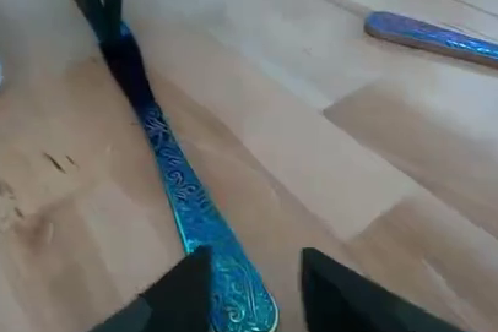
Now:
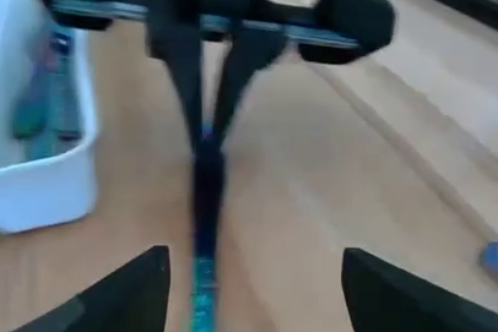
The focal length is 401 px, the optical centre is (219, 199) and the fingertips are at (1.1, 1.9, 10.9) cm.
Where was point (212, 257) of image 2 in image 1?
[154, 104]
